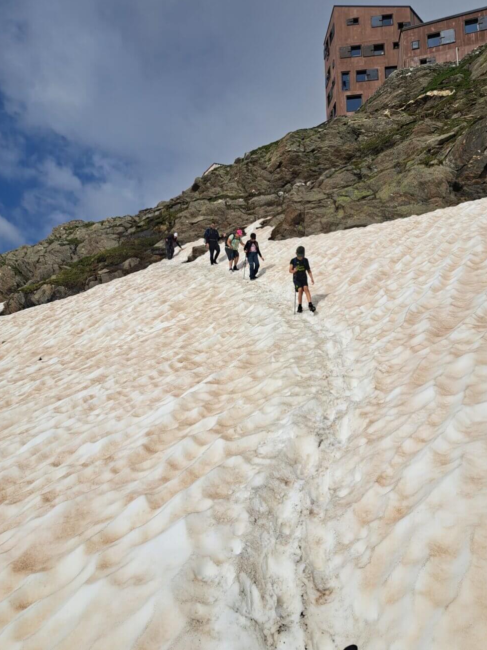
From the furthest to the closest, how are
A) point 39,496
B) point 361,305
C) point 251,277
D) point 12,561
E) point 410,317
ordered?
point 251,277 > point 361,305 > point 410,317 > point 39,496 > point 12,561

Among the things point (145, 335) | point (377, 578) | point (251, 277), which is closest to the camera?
point (377, 578)

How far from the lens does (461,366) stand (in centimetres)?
564

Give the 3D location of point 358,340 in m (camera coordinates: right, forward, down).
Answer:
(2.82, 8.78, 0.41)

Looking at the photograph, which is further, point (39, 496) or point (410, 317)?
point (410, 317)

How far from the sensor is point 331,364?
317 inches

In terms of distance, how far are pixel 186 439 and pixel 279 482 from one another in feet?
6.49

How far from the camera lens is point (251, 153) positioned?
54.3 meters

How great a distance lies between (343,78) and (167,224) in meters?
43.8

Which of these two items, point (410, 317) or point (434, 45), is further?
point (434, 45)

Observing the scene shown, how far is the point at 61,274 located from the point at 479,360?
37204 mm

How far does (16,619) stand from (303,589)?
2939mm

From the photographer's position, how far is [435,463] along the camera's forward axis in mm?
4028

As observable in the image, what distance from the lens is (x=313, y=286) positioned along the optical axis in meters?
14.1

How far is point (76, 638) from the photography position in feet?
10.6

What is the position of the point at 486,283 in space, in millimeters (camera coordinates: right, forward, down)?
(5861, 8641, -983)

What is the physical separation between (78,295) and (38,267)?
25.1 meters

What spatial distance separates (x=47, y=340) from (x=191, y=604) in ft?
55.1

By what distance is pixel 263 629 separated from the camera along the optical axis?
314 centimetres

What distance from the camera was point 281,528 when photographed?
421 centimetres

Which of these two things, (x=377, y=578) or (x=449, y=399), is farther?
(x=449, y=399)

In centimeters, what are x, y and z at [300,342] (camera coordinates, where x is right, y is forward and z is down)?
(148, 938, 47)

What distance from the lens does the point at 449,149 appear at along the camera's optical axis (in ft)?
75.2
